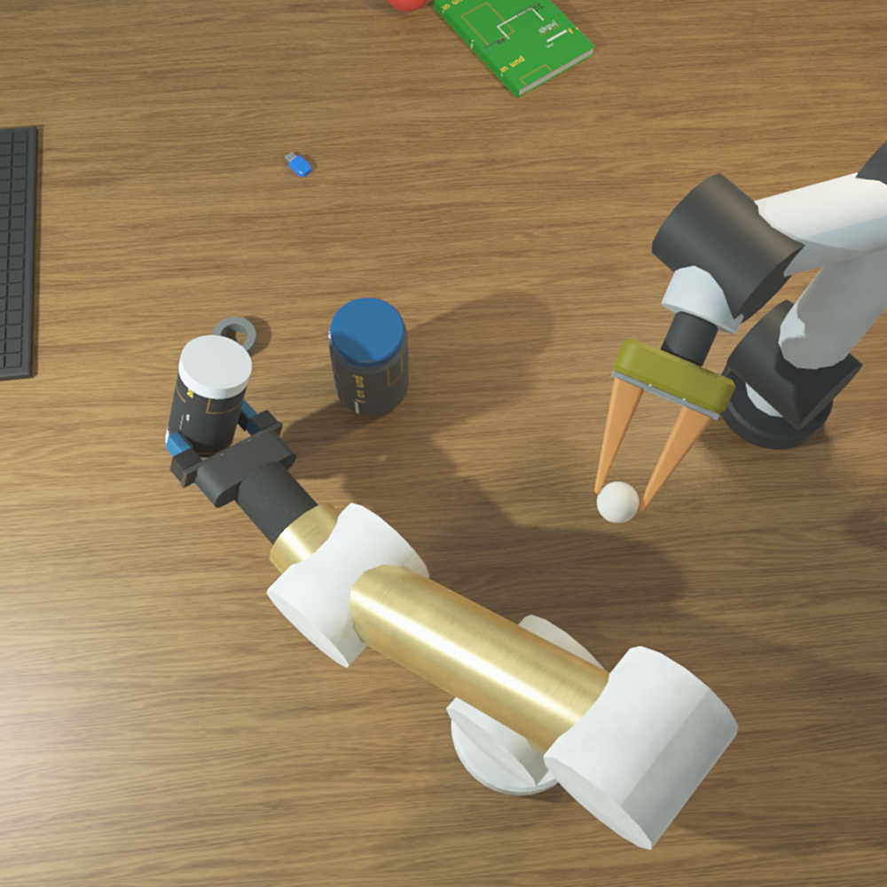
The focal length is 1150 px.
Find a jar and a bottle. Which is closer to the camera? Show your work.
Jar: pixel (369, 356), depth ≈ 121.0 cm
Bottle: pixel (209, 393), depth ≈ 107.8 cm
Comparison: 107.8 < 121.0
Closer: bottle
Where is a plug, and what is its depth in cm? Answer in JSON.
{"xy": [298, 164], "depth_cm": 145.6}
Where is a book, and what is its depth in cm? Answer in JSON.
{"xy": [518, 38], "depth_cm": 153.9}
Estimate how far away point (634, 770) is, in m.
0.850
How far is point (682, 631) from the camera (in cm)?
123.3
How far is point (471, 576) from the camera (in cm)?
125.3
